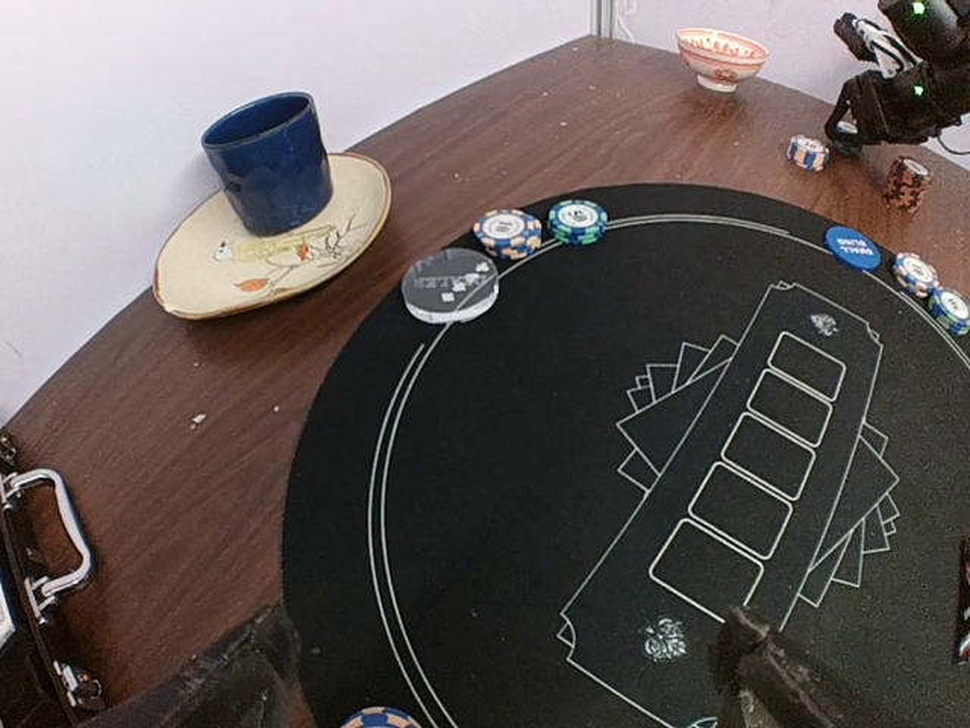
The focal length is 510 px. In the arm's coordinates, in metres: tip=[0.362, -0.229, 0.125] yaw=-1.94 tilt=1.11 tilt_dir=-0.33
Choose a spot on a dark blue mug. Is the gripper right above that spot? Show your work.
Dark blue mug: pixel (264, 147)
Where the gripper would land: (526, 687)
Error right in the picture ≈ -0.163 m
Error up in the picture ≈ 0.290 m
Picture right, in the arm's axes = (cos(yaw), sin(yaw)) = (cos(-1.94), sin(-1.94)) = (-0.361, -0.933)
Picture up, in the arm's axes = (-sin(yaw), cos(yaw)) = (0.933, -0.361)
Move = error right × picture right + error up × picture up = -0.163 × (-0.361, -0.933) + 0.290 × (0.933, -0.361) = (0.329, 0.047) m
New position = tip + move = (0.362, -0.229) + (0.329, 0.047) = (0.691, -0.182) m
Distance to move = √(0.329² + 0.047²) = 0.332 m
Lined up (within 0.02 m)? 0.332 ≥ 0.02, so no
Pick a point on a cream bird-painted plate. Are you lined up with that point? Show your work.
Cream bird-painted plate: pixel (217, 272)
Where the gripper would land: (526, 687)
Error right in the picture ≈ -0.225 m
Error up in the picture ≈ 0.259 m
Picture right, in the arm's axes = (cos(yaw), sin(yaw)) = (cos(-1.94), sin(-1.94)) = (-0.361, -0.933)
Picture up, in the arm's axes = (-sin(yaw), cos(yaw)) = (0.933, -0.361)
Move = error right × picture right + error up × picture up = -0.225 × (-0.361, -0.933) + 0.259 × (0.933, -0.361) = (0.323, 0.116) m
New position = tip + move = (0.362, -0.229) + (0.323, 0.116) = (0.685, -0.113) m
Distance to move = √(0.323² + 0.116²) = 0.343 m
Lined up (within 0.02 m)? 0.343 ≥ 0.02, so no
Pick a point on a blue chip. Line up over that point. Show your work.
Blue chip: pixel (851, 246)
Where the gripper would land: (526, 687)
Error right in the picture ≈ 0.258 m
Error up in the picture ≈ 0.264 m
Picture right, in the arm's axes = (cos(yaw), sin(yaw)) = (cos(-1.94), sin(-1.94)) = (-0.361, -0.933)
Picture up, in the arm's axes = (-sin(yaw), cos(yaw)) = (0.933, -0.361)
Move = error right × picture right + error up × picture up = 0.258 × (-0.361, -0.933) + 0.264 × (0.933, -0.361) = (0.153, -0.336) m
New position = tip + move = (0.362, -0.229) + (0.153, -0.336) = (0.515, -0.565) m
Distance to move = √(0.153² + (-0.336)²) = 0.369 m
Lined up before the move (within 0.02 m)? 0.369 ≥ 0.02, so no
